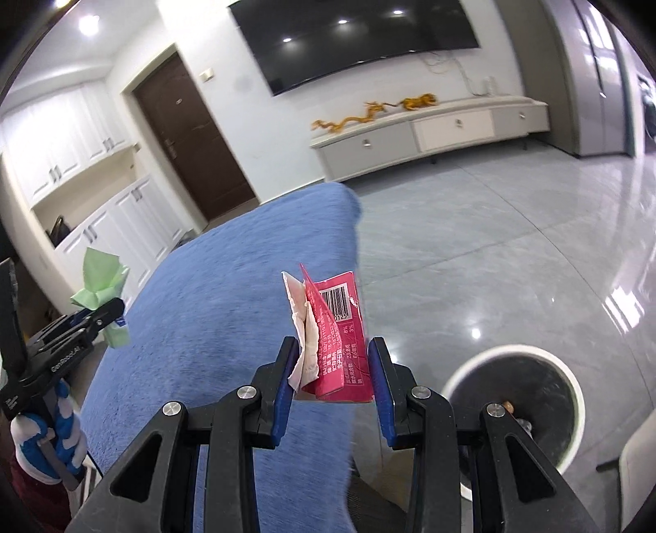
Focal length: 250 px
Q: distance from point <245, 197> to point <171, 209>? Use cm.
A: My estimate is 87.0 centimeters.
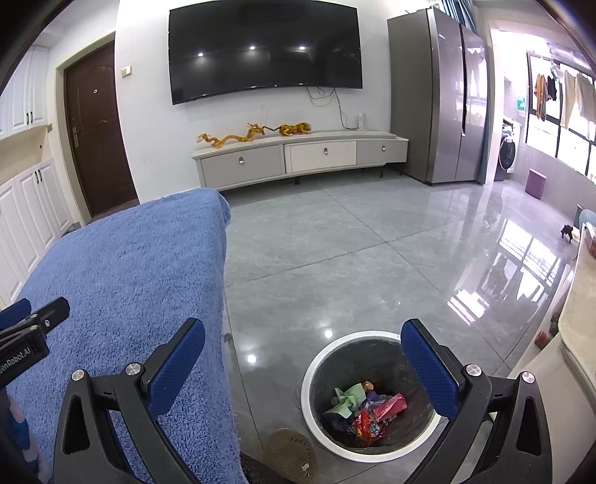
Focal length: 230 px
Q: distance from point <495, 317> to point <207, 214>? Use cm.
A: My estimate is 102.9 centimeters.
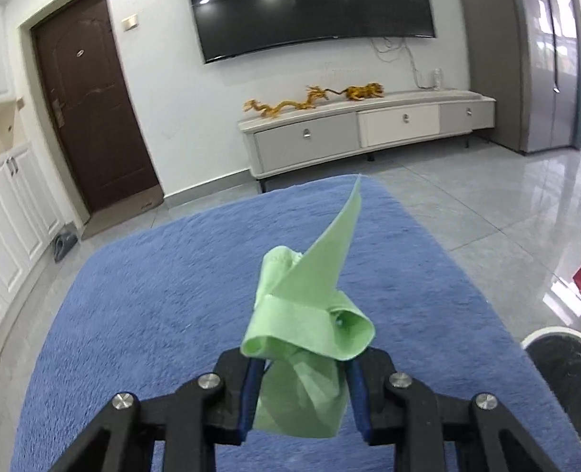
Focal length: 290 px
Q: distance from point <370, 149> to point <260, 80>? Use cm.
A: My estimate is 78.2 centimeters.
